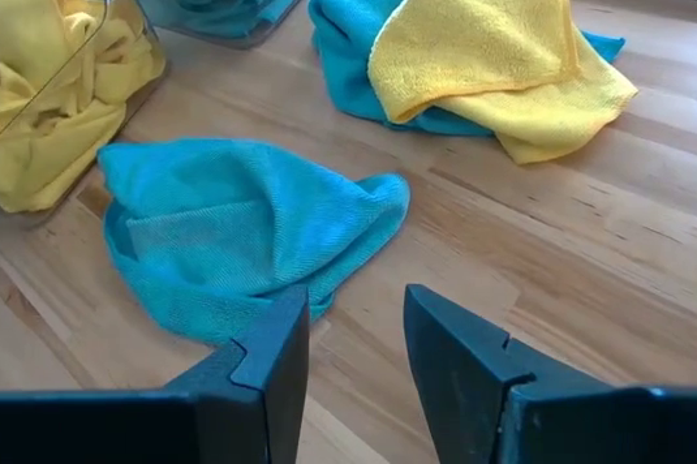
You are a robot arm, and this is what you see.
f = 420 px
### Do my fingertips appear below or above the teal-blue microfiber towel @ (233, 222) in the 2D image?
below

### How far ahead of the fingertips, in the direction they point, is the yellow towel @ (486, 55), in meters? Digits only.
0.221

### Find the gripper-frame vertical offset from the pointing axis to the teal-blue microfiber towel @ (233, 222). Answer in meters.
0.049 down

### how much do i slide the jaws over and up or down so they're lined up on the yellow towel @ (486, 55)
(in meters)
0.103 right, 0.066 up

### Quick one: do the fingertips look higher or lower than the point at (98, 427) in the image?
higher

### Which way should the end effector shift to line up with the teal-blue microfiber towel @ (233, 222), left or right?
left

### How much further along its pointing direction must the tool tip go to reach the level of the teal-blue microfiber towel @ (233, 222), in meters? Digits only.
0.197

